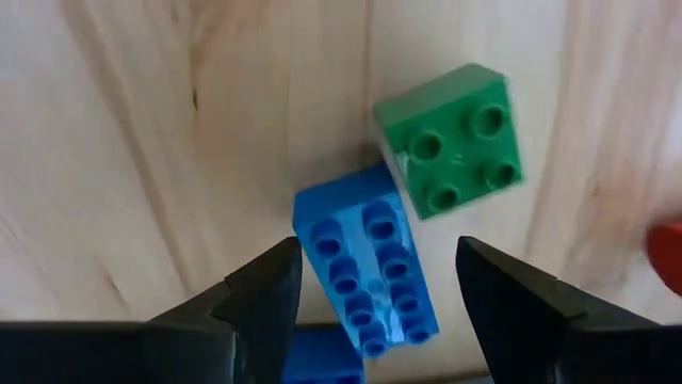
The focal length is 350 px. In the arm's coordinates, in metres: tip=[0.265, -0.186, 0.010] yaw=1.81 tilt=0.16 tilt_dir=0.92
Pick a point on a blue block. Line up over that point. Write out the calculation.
Blue block: at (367, 271)
Where the gripper would land: (379, 252)
Offset right in the image ≈ -0.005 m
Offset up in the image ≈ -0.004 m
Image right, in the arm's axes = (cos(yaw), sin(yaw)) = (cos(1.81), sin(1.81)) = (-0.237, 0.972)
Image up, in the arm's axes = (-sin(yaw), cos(yaw)) = (-0.972, -0.237)
Move = offset right × image right + offset up × image up = -0.005 × (-0.237, 0.972) + (-0.004) × (-0.972, -0.237) = (0.005, -0.004) m
New position = tip + move = (0.265, -0.186) + (0.005, -0.004) = (0.270, -0.190) m
Distance to move = √(0.005² + (-0.004)²) = 0.006 m
Lined up already (within 0.02 m)? 0.006 < 0.02, so yes
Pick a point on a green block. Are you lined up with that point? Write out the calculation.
Green block: at (453, 139)
Where the gripper would land: (379, 252)
Offset right in the image ≈ 0.015 m
Offset up in the image ≈ 0.040 m
Image right, in the arm's axes = (cos(yaw), sin(yaw)) = (cos(1.81), sin(1.81)) = (-0.237, 0.972)
Image up, in the arm's axes = (-sin(yaw), cos(yaw)) = (-0.972, -0.237)
Move = offset right × image right + offset up × image up = 0.015 × (-0.237, 0.972) + 0.040 × (-0.972, -0.237) = (-0.042, 0.005) m
New position = tip + move = (0.265, -0.186) + (-0.042, 0.005) = (0.223, -0.181) m
Distance to move = √((-0.042)² + 0.005²) = 0.042 m
Lined up (within 0.02 m)? 0.042 ≥ 0.02, so no
